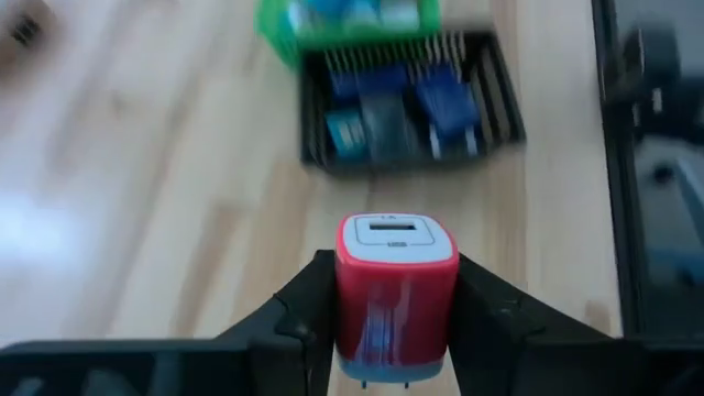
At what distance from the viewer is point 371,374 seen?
3.26 inches

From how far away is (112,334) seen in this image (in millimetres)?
265

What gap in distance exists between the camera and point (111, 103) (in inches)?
13.40

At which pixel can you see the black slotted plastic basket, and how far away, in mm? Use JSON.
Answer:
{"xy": [501, 94], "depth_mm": 256}

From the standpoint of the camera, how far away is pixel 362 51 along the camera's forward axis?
285 mm

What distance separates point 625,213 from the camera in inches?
10.45

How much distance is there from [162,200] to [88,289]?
3.45 inches

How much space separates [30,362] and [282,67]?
0.339m

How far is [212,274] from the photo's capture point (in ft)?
0.904

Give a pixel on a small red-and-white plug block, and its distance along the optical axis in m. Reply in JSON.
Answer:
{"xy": [393, 288], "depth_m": 0.077}

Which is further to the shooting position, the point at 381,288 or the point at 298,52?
the point at 298,52

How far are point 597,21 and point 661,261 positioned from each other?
0.734 ft

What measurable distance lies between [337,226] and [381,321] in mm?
203

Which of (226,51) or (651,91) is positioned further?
(226,51)

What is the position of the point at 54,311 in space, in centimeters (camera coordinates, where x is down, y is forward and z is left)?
(8.6, 27.5, 23.4)

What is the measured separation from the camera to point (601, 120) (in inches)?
11.55

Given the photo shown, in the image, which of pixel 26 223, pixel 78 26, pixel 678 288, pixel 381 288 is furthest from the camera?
pixel 78 26

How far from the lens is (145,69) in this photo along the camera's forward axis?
1.155 feet

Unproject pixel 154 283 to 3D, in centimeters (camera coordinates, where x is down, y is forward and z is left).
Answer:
(6.4, 27.7, 15.7)
